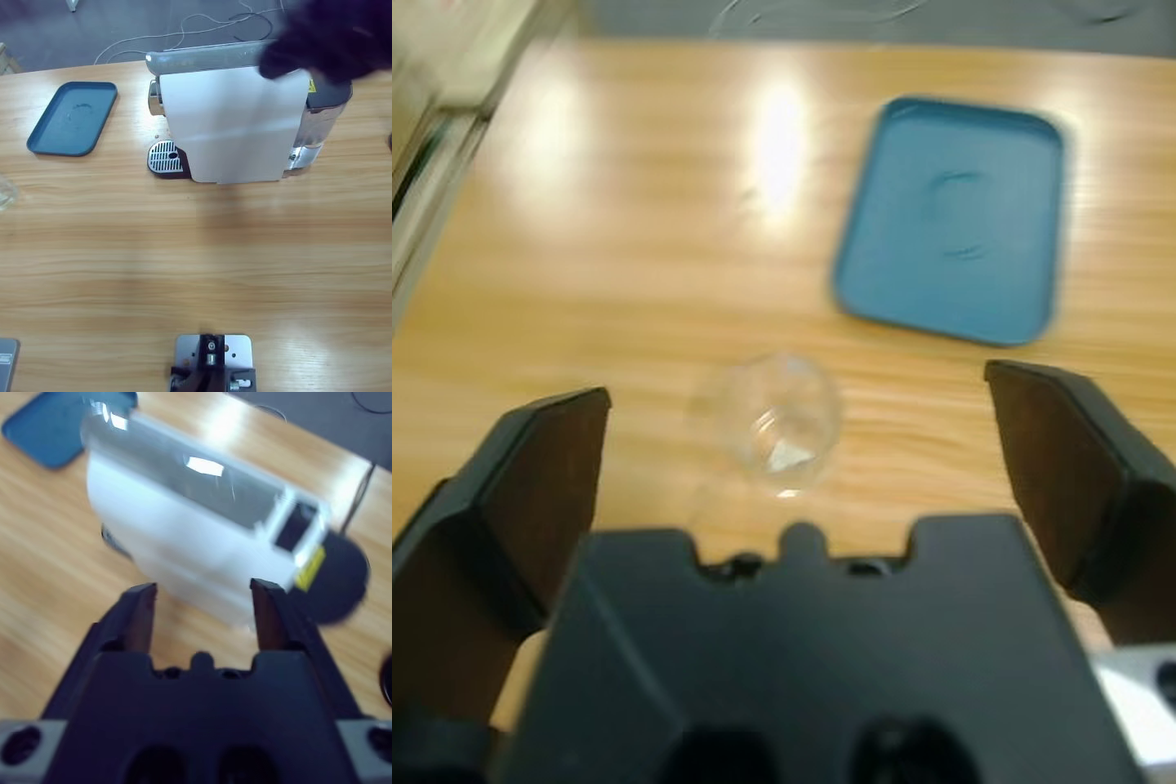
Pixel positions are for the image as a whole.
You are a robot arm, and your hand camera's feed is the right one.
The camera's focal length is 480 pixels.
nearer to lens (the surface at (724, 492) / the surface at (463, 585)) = surface at (463, 585)
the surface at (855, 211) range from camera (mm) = 421
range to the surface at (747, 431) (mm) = 357
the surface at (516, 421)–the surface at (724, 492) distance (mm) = 259
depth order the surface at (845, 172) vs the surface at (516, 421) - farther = surface at (845, 172)
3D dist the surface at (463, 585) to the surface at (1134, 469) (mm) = 102
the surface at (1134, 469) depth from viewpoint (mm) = 70
